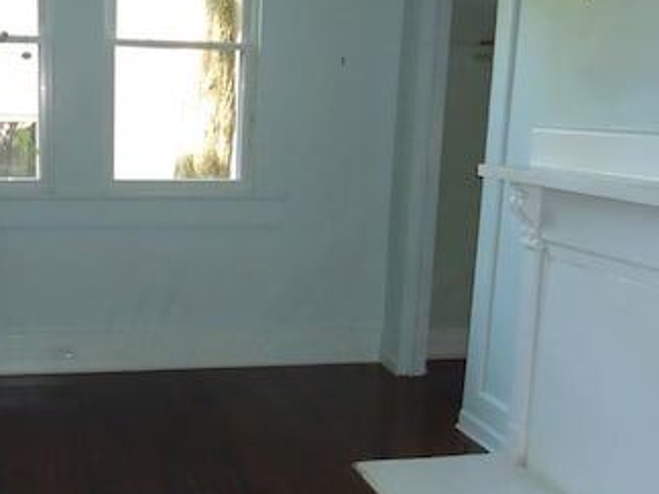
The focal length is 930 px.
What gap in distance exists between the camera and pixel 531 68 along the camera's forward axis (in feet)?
12.6

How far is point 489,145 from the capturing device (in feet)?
13.7

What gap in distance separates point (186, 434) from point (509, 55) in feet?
6.90

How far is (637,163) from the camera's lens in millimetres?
3168

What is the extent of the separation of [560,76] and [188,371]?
7.98ft

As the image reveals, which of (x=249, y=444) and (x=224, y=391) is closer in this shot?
(x=249, y=444)

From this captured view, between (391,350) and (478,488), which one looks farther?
(391,350)

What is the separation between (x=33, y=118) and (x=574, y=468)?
3.01 m

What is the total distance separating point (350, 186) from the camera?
516 centimetres

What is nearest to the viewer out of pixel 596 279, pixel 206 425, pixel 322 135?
pixel 596 279

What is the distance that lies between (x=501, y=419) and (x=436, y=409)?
57 centimetres

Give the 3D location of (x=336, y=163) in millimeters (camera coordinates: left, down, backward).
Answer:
(-29, -450, -5109)

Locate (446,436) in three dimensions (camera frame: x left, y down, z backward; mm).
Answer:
(-512, 844, -4211)

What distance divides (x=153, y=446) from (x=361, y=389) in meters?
1.34

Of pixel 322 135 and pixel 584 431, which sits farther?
pixel 322 135

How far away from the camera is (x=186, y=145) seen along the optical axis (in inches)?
194

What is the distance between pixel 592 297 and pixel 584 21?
3.27 ft

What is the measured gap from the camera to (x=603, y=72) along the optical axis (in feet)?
11.2

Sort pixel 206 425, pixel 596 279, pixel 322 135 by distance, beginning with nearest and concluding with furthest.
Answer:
pixel 596 279 → pixel 206 425 → pixel 322 135

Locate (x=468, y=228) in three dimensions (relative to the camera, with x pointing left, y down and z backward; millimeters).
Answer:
(-809, -104, -5671)

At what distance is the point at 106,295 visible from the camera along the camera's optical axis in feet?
15.7

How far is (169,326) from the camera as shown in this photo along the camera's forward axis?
4931 mm

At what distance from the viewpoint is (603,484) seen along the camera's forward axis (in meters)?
3.33
